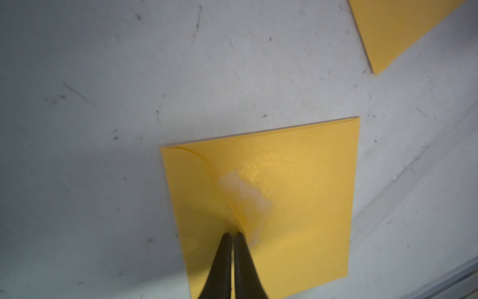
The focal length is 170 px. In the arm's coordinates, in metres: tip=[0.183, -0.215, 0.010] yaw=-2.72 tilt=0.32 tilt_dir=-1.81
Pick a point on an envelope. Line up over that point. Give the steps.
Envelope: at (297, 207)
Spot straight below the gripper: (235, 242)
Gap right in the picture ≈ 0.035 m
Gap up in the picture ≈ 0.018 m
Picture right, in the arm's axes = (cos(yaw), sin(yaw)) = (cos(-2.72), sin(-2.72)) = (-0.912, -0.409)
Picture up, in the arm's axes = (-sin(yaw), cos(yaw)) = (0.409, -0.912)
Move = gap right × picture right + gap up × picture up = 0.035 × (-0.912, -0.409) + 0.018 × (0.409, -0.912) = (-0.025, -0.031) m
New position = tip + move = (0.183, -0.215) + (-0.025, -0.031) = (0.158, -0.246) m
Length of the move = √((-0.025)² + (-0.031)²) = 0.040 m
Lined up already (within 0.02 m)? 0.040 ≥ 0.02, so no
